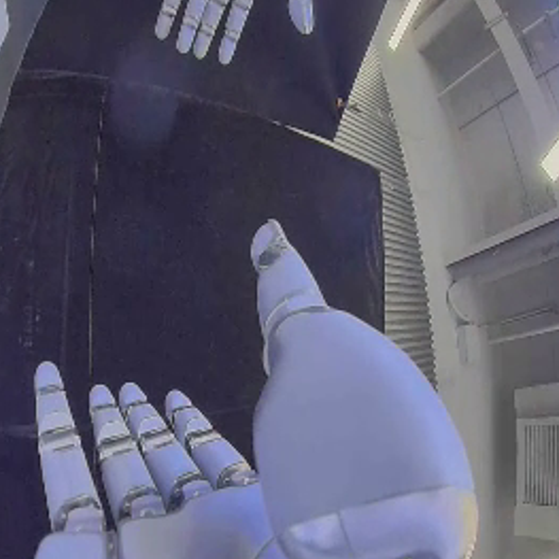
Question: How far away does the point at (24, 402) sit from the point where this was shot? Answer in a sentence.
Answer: It's roughly 51.9 cm from the lens.

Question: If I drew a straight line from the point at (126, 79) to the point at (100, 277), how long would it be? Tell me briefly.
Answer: Best guess: 48.7 cm.

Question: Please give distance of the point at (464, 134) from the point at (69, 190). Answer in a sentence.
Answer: I get 298.8 cm.

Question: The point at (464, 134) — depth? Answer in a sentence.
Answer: Its depth is about 229.5 cm.

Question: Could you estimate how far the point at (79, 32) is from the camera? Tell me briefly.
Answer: 58.8 cm, roughly.

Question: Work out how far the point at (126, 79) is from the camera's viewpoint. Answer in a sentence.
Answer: It's about 72.4 cm away.

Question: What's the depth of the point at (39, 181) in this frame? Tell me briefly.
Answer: Depth: 60.3 cm.

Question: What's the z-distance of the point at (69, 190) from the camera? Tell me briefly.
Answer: Roughly 65.2 cm.

